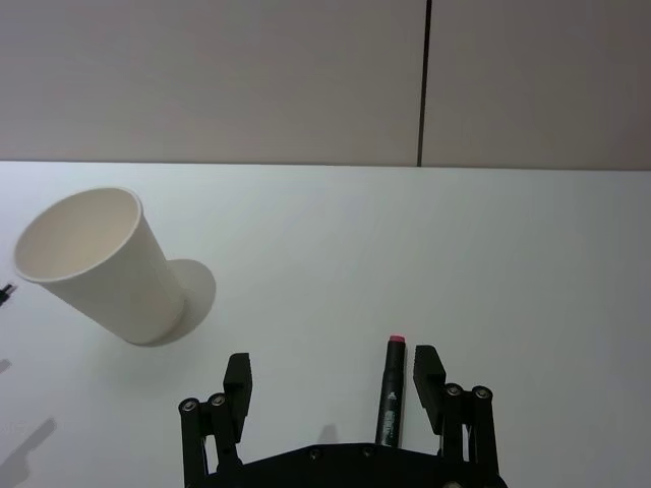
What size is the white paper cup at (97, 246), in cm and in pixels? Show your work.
Real size ≈ 12.3 cm
Opposite edges: (42, 213), (183, 299)
Size in the image = √((183 - 42)² + (299 - 213)²) = 165 px
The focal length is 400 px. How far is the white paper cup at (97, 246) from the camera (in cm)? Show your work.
Depth = focal length · real size / size in the image = 400 · 12.3 / 165 = 29.8 cm
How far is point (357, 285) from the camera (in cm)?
35.7
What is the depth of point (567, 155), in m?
0.39
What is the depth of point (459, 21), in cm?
31.8
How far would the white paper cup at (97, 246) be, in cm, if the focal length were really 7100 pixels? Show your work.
Depth = focal length · real size / size in the image = 7100 · 12.3 / 165 = 529.3 cm
